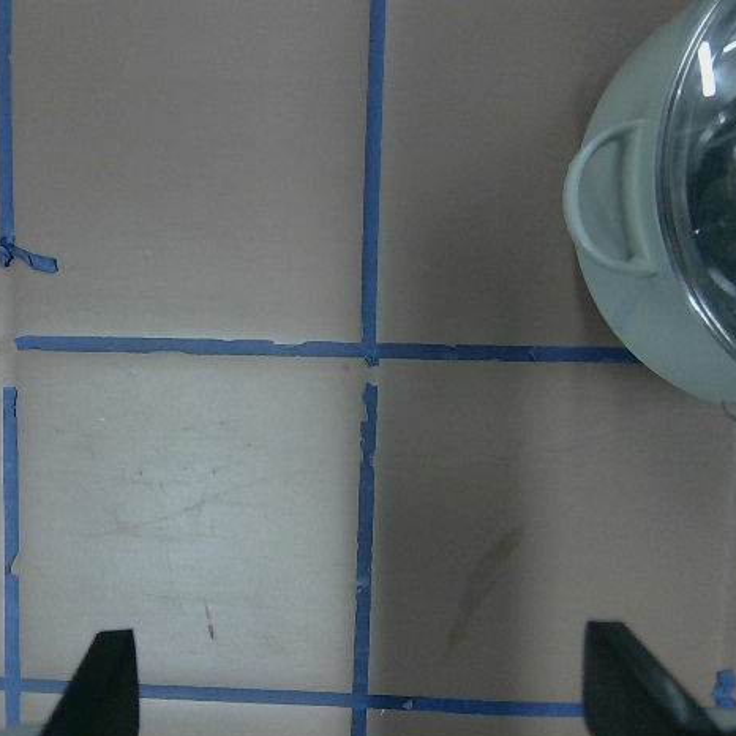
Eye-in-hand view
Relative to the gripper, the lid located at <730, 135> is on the right.
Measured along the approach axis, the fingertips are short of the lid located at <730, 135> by 19.7 cm.
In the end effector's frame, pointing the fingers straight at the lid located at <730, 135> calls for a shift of 19.0 cm to the right and 15.3 cm up.
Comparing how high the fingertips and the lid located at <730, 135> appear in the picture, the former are lower.
